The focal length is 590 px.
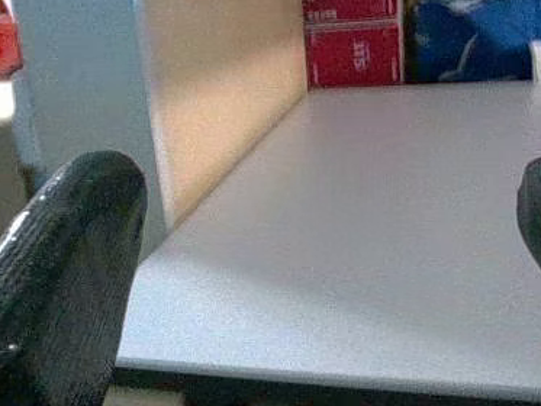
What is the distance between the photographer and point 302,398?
250 millimetres

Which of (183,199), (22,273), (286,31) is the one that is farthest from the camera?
(286,31)

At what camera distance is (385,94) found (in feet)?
2.674

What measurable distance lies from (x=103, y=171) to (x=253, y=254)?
0.915 feet

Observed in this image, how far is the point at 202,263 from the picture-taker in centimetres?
35.7

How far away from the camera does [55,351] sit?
0.067 m

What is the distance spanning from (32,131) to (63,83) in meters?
0.050

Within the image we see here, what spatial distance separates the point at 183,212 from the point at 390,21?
0.582 metres

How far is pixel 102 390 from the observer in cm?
8.3

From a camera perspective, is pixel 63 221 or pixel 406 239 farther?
pixel 406 239

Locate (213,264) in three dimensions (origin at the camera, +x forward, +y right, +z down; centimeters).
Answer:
(35.4, -3.4, 3.6)

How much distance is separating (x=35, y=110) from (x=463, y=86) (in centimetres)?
60.0

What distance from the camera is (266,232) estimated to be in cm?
39.1

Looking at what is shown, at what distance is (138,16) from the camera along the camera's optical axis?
15.23 inches

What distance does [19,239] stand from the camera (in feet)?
0.229

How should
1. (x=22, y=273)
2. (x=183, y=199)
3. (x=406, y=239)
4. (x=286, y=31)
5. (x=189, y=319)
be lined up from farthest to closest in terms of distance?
(x=286, y=31), (x=183, y=199), (x=406, y=239), (x=189, y=319), (x=22, y=273)

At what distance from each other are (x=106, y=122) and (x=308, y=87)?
1.827ft

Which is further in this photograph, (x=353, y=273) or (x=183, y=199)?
(x=183, y=199)

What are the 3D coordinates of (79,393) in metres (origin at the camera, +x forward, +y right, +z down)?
(0.073, -0.023, 0.023)

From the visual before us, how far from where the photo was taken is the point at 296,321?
28.9cm

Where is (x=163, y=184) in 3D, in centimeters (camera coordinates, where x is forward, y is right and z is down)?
(42.0, -7.7, -1.3)

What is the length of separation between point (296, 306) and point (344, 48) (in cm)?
68.2

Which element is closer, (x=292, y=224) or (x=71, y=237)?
(x=71, y=237)
